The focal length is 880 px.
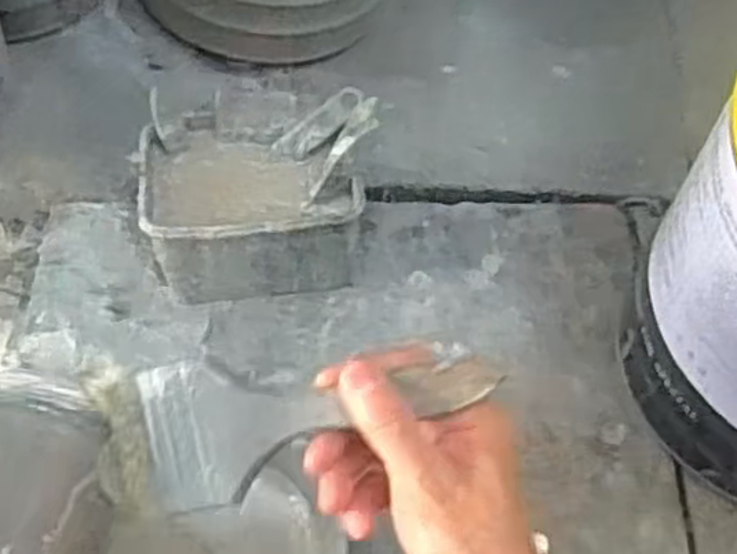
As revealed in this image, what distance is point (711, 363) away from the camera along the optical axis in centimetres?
54.5

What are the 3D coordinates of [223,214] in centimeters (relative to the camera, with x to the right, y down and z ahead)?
(-10.1, -4.4, 61.6)

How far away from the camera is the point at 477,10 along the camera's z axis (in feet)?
2.869

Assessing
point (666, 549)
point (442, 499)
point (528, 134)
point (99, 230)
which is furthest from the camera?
point (528, 134)

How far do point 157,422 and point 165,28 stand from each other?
21.20 inches

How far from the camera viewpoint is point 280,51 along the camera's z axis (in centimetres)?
80.1

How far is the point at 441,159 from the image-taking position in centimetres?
78.4

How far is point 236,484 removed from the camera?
381 millimetres

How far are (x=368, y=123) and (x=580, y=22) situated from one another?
0.355 meters

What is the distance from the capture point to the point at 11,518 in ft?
1.192

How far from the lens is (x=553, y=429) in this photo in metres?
0.642

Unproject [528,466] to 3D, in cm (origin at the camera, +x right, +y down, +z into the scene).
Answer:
(11.5, 13.6, 63.2)

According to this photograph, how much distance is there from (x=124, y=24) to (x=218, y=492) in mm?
576

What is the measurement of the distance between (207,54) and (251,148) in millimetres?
221

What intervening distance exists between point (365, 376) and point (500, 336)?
0.329 meters

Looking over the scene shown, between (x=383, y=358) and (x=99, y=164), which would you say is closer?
(x=383, y=358)

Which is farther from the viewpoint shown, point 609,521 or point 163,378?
point 609,521

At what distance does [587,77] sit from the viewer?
2.684ft

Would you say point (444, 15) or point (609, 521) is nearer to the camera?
point (609, 521)

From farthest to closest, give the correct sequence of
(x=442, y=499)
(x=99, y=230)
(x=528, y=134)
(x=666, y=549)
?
1. (x=528, y=134)
2. (x=99, y=230)
3. (x=666, y=549)
4. (x=442, y=499)

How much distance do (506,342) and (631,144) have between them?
0.240m

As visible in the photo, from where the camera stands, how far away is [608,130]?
2.603 feet

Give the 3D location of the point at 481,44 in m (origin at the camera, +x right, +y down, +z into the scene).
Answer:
(0.110, -0.226, 0.852)
